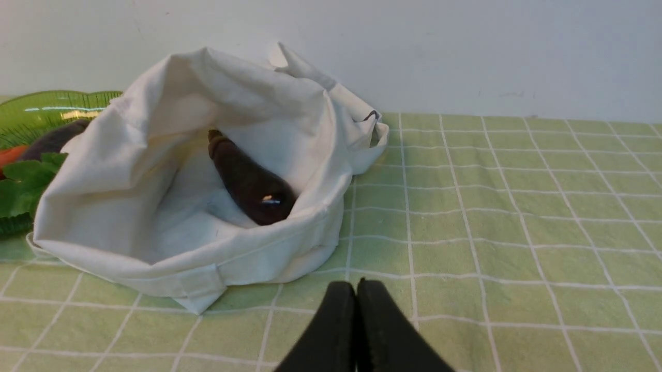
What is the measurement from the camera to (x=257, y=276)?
32.2 centimetres

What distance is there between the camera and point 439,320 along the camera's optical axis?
31.9cm

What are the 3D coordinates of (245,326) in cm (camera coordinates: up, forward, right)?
(-9.0, 31.0, -5.6)

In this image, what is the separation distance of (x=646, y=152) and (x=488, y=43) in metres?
0.208

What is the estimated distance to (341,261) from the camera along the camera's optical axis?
1.184ft

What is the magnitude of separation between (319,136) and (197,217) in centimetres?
12.3

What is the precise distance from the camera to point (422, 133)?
1.735 feet

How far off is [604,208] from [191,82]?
1.235 ft

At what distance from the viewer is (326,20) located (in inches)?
19.74

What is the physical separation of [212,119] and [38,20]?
0.266m

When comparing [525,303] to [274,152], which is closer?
[525,303]

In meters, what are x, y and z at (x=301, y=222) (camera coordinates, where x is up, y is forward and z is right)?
(-0.022, 0.321, -0.019)

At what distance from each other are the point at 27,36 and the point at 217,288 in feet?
1.372

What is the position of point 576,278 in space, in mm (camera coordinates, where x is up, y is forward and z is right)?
(-66, 355, 186)

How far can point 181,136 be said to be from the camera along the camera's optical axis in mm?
407

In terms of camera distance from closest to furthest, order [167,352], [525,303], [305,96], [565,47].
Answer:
[525,303], [167,352], [305,96], [565,47]

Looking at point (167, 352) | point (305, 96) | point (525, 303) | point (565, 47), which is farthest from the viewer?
point (565, 47)

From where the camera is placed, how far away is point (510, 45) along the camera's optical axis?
0.508 metres

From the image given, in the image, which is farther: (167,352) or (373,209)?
(373,209)

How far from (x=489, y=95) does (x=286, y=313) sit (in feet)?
1.218

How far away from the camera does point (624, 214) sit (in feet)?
1.378

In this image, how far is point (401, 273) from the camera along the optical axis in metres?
0.353
